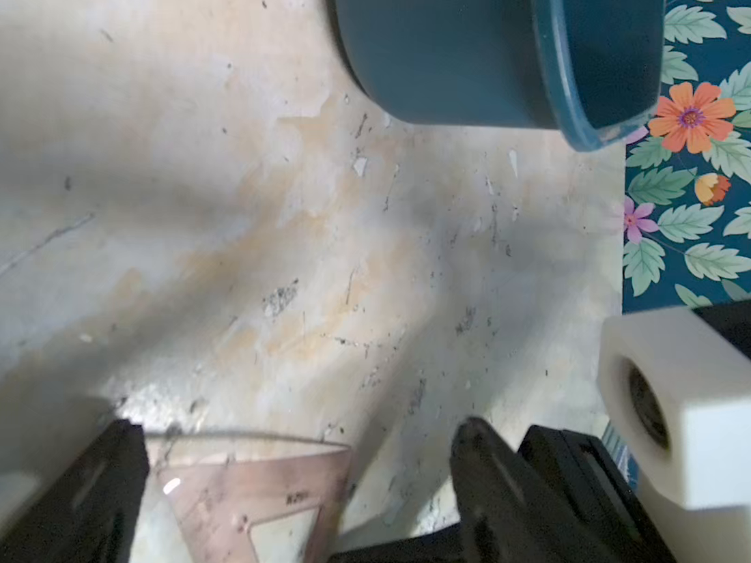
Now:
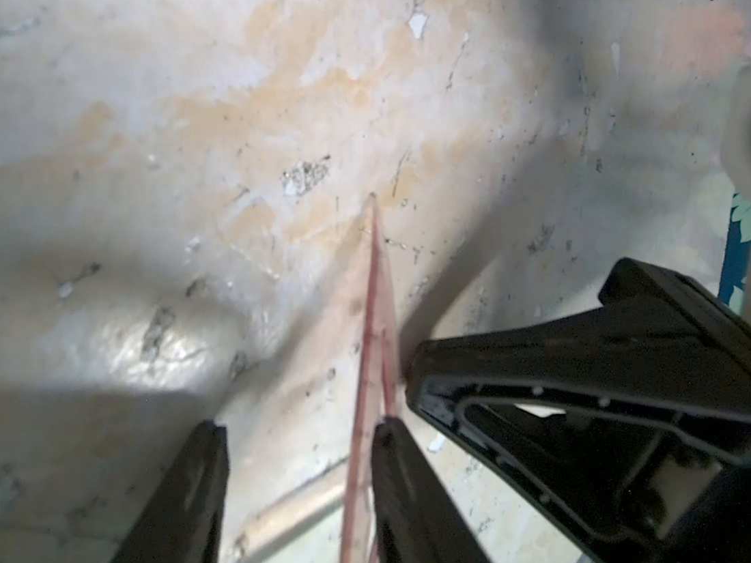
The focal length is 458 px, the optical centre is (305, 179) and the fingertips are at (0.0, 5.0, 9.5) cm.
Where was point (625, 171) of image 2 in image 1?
[530, 250]
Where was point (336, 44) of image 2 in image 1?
[300, 192]
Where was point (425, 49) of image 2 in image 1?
[366, 183]
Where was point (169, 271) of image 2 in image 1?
[178, 395]
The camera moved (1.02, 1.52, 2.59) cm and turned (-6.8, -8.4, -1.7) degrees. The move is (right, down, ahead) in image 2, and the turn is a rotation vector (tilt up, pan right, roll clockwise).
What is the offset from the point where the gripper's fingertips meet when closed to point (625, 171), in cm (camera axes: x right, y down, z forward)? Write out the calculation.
Match in image 1: (530, 250)
Lens distortion: small, but non-square pixels can throw off triangulation
Depth by eye ≈ 22.8 cm
Right of the camera = (x − centre x) × depth ÷ focal length = (625 − 305) × 22.8 ÷ 458 = 15.9 cm
Down from the camera = (y − centre y) × depth ÷ focal length = (171 − 179) × 22.8 ÷ 458 = -0.4 cm
From the fingertips = (right, down, depth) − fingertips = (15.9, -0.4, 22.8) − (0.0, 5.0, 9.5) = (15.9, -5.4, 13.3) cm
Is that point where the fingertips would close? no
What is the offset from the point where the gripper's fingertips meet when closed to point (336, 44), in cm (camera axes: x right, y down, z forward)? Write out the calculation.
Match in image 1: (300, 192)
Lens distortion: small, but non-square pixels can throw off triangulation
Depth by eye ≈ 9.4 cm
Right of the camera ≈ 0.6 cm
Down from the camera ≈ -2.6 cm
From the fingertips = (right, down, depth) − fingertips = (0.6, -2.6, 9.4) − (0.0, 5.0, 9.5) = (0.6, -7.6, -0.1) cm
Is that point where the fingertips would close? no
